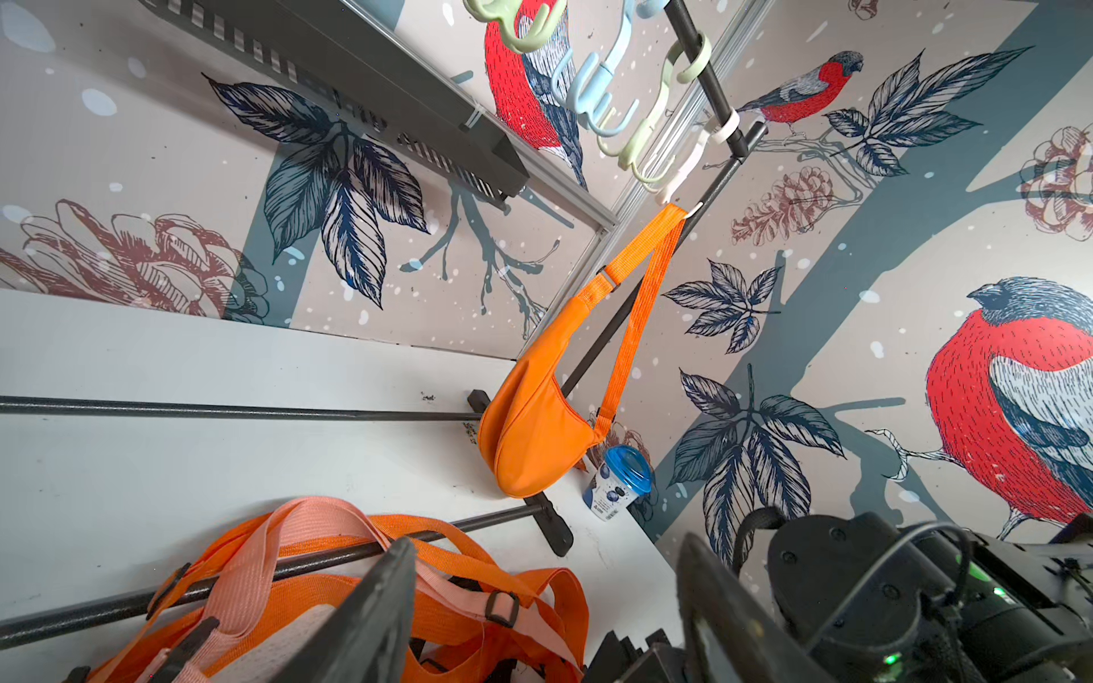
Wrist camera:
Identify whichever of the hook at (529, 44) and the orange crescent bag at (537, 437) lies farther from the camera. The orange crescent bag.
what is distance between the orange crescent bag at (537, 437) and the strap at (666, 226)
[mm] 292 mm.
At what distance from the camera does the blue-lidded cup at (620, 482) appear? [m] 0.662 m.
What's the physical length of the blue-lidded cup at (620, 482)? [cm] 13.2 cm.
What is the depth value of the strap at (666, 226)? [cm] 46.7 cm.
